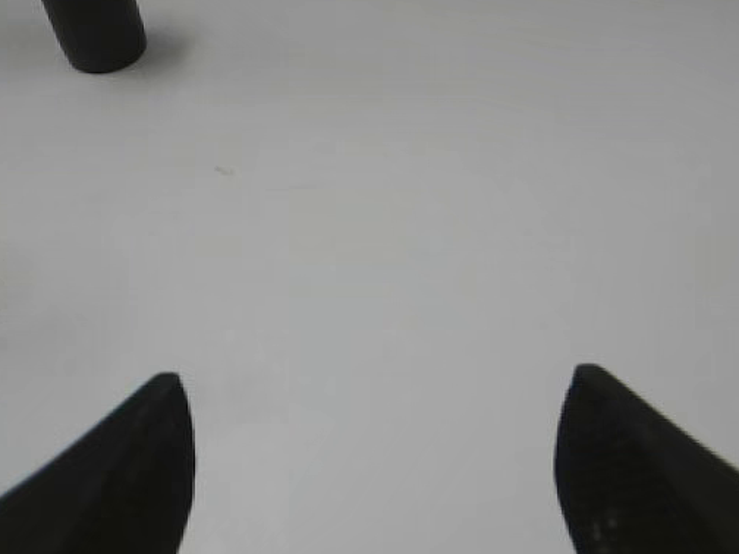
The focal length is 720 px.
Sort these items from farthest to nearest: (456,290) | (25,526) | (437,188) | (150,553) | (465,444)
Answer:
1. (437,188)
2. (456,290)
3. (465,444)
4. (150,553)
5. (25,526)

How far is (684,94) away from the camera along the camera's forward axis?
48.3 centimetres

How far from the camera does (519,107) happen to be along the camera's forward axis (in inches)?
18.86

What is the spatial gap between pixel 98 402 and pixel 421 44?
1.093ft

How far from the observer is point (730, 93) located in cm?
48.2

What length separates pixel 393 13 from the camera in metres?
0.549

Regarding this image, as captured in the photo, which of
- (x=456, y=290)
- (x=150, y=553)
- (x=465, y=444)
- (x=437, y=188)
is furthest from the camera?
(x=437, y=188)

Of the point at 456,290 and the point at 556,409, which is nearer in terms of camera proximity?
the point at 556,409

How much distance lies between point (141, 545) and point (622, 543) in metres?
0.064

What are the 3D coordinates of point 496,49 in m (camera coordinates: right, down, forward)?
(0.092, -0.165, 0.519)

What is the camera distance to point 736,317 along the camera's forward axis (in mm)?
372

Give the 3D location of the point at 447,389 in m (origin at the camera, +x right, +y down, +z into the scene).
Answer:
(0.038, 0.055, 0.351)

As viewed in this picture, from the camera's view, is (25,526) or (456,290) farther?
(456,290)

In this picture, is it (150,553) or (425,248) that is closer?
(150,553)

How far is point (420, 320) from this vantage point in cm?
37.7

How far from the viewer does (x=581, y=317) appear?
375 millimetres

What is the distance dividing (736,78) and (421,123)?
0.221 metres

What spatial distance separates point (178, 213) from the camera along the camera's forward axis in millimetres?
429

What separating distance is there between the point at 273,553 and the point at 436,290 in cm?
15.7

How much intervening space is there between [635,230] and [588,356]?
0.094 m

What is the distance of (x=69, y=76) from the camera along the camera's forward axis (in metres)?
0.510

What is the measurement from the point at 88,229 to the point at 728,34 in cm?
46.0

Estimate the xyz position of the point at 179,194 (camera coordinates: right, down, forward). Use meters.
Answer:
(-0.115, -0.050, 0.439)
